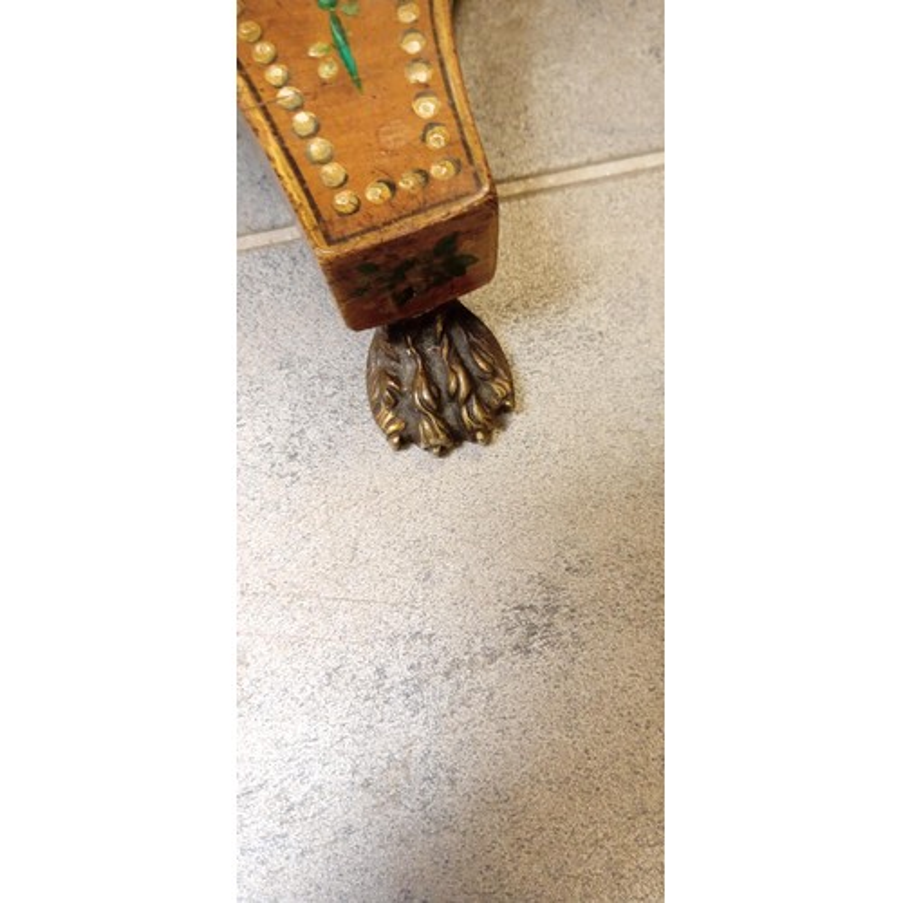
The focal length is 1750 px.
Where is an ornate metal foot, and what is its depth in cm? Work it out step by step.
Location: (437, 380)
Edges: (367, 378), (513, 385)
Size in pixels = sqrt((513 - 367)^2 + (385 - 378)^2) = 146 px
Actual size: about 6.0 cm
Depth = focal length * actual size / size in pixels = 1750 * 6.0 / 146 = 71.9 cm
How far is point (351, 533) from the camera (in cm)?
71.2
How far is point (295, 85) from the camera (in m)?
0.668
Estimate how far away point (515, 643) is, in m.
0.693
